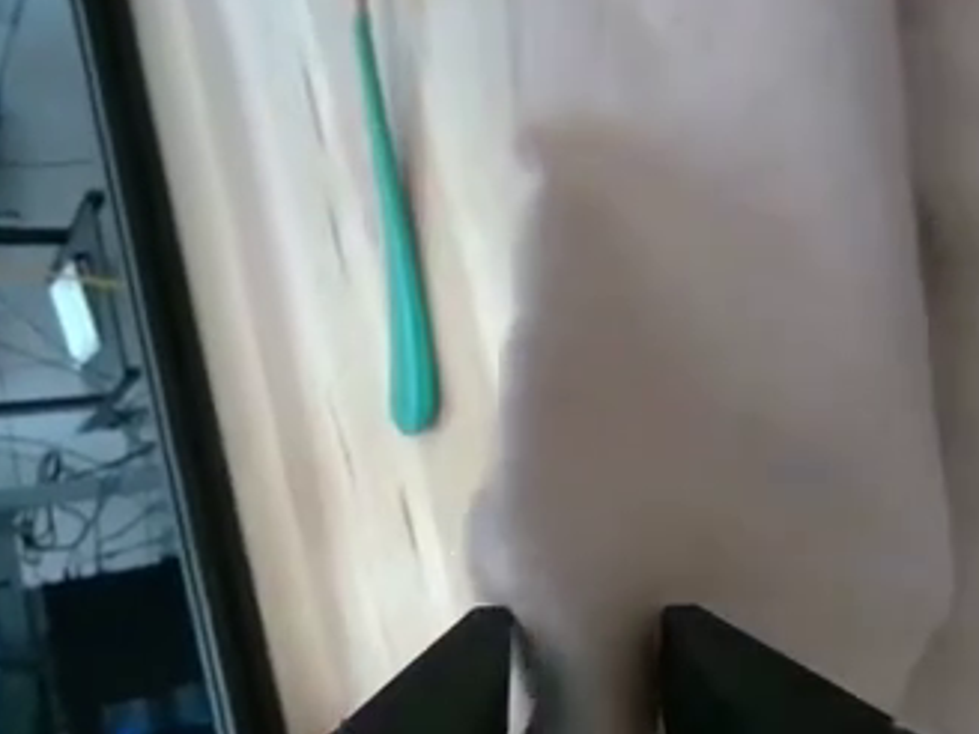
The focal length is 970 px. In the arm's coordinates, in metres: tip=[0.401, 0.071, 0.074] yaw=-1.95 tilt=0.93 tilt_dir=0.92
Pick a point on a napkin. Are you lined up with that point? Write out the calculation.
Napkin: at (586, 637)
Where the gripper would land if lowered straight down: (594, 648)
Error right in the picture ~ -0.001 m
Error up in the picture ~ 0.001 m
Picture right, in the arm's axes = (cos(yaw), sin(yaw)) = (cos(-1.95), sin(-1.95)) = (-0.370, -0.929)
Picture up, in the arm's axes = (-sin(yaw), cos(yaw)) = (0.929, -0.370)
Move = error right * picture right + error up * picture up = -0.001 * (-0.370, -0.929) + 0.001 * (0.929, -0.370) = (0.001, 0.001) m
New position = tip + move = (0.401, 0.071) + (0.001, 0.001) = (0.402, 0.072) m
Distance to move = sqrt(0.001**2 + 0.001**2) = 0.001 m
Lined up (within 0.02 m)? 0.001 < 0.02, so yes
